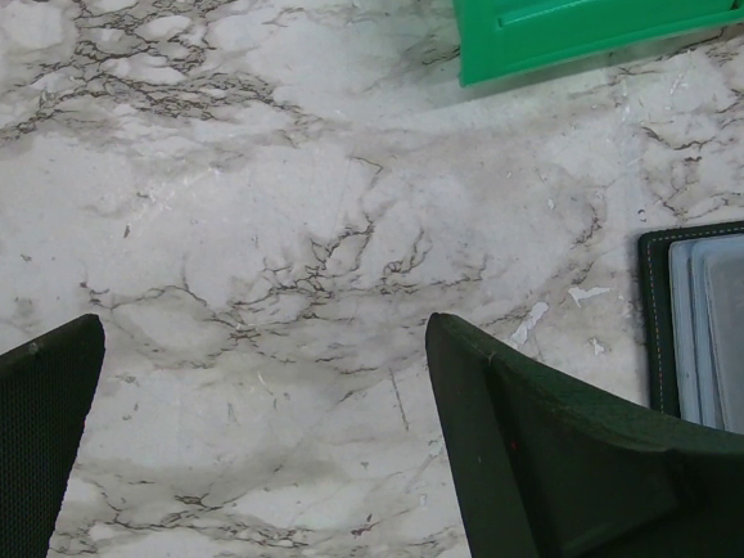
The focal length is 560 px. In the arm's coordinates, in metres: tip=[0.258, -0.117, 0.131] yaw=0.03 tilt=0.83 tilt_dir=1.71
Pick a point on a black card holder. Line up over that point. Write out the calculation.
Black card holder: at (655, 242)
Spot straight below the gripper: (301, 281)
Offset right in the picture ≈ 0.159 m
Offset up in the picture ≈ 0.020 m
Picture right, in the arm's axes = (cos(yaw), sin(yaw)) = (cos(0.03), sin(0.03)) = (1.000, 0.030)
Picture up, in the arm's axes = (-sin(yaw), cos(yaw)) = (-0.030, 1.000)
Move = offset right × picture right + offset up × picture up = 0.159 × (1.000, 0.030) + 0.020 × (-0.030, 1.000) = (0.158, 0.025) m
Goal = tip + move = (0.258, -0.117) + (0.158, 0.025) = (0.416, -0.092) m
Length of the move = √(0.158² + 0.025²) = 0.160 m
Lined up before moving (within 0.02 m)? 0.160 ≥ 0.02, so no
